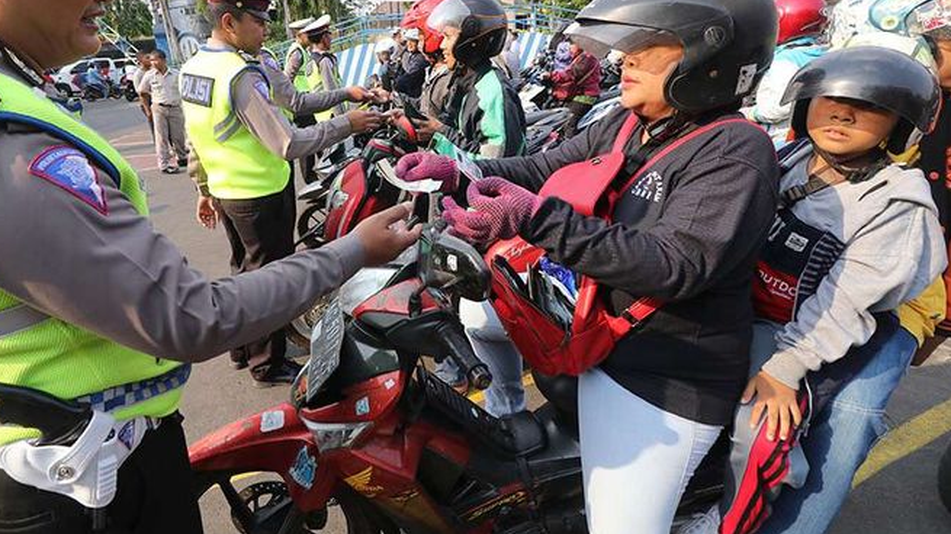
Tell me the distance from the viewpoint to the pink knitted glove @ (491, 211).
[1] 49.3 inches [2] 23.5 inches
[1] 49.3 inches
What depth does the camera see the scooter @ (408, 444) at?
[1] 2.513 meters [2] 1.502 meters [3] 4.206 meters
[2] 1.502 meters
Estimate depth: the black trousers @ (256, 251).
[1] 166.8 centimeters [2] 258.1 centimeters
[2] 258.1 centimeters
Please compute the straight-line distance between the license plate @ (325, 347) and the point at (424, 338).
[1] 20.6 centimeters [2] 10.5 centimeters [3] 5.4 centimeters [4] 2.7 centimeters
[1] 20.6 centimeters
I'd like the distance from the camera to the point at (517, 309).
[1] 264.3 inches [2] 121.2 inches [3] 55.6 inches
[3] 55.6 inches
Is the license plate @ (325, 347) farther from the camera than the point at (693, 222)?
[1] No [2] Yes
[2] Yes
